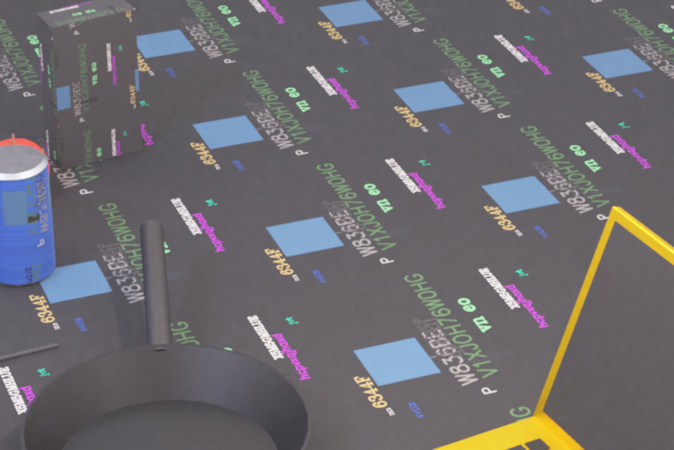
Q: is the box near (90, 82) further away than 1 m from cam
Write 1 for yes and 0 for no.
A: 1
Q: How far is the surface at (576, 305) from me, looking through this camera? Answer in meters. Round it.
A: Roughly 1.8 m
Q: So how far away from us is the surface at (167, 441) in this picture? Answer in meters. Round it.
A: Roughly 1.8 m
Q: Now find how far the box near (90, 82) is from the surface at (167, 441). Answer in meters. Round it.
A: Roughly 0.5 m
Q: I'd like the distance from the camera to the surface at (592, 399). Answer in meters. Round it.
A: Roughly 1.8 m
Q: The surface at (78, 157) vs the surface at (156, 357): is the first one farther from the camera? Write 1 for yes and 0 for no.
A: 1
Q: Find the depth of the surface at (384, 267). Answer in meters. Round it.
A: Roughly 2.1 m
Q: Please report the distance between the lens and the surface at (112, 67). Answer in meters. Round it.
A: Roughly 2.2 m
